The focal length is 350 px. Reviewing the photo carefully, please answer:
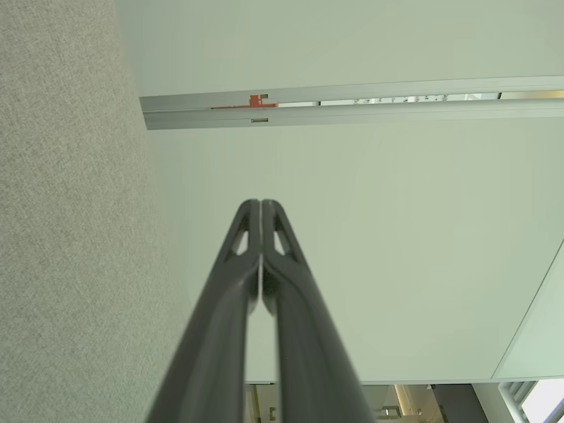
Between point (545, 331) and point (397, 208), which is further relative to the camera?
point (545, 331)

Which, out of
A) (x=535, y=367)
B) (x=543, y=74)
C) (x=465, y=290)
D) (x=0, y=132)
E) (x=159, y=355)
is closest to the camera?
(x=0, y=132)

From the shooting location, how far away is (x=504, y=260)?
2.969ft

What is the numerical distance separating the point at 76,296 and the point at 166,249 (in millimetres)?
189

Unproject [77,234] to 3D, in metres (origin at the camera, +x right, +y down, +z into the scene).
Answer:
(-0.144, 0.016, 0.231)

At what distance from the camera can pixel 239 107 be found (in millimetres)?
680

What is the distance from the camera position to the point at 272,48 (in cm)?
61.8

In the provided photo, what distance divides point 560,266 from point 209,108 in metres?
0.938

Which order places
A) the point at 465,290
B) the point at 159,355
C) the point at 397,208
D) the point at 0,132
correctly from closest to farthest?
1. the point at 0,132
2. the point at 159,355
3. the point at 397,208
4. the point at 465,290

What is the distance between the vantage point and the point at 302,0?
0.574 metres

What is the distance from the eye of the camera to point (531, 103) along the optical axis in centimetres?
67.5

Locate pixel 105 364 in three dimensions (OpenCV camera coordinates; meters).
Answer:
(-0.142, 0.123, 0.268)

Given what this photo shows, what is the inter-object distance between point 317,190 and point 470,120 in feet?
1.097

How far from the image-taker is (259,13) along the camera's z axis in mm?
585

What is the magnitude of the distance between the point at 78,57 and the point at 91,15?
0.149ft

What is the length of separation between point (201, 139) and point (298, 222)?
0.989 ft

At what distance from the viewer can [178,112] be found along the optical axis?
0.682 meters

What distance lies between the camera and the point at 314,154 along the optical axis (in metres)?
0.741

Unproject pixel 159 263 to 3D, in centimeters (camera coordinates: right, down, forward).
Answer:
(-14.3, 6.0, 39.2)

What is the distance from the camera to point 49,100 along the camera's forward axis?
7.83 inches

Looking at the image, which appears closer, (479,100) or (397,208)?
(479,100)

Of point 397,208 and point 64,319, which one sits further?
point 397,208

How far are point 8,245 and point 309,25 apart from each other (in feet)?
1.917
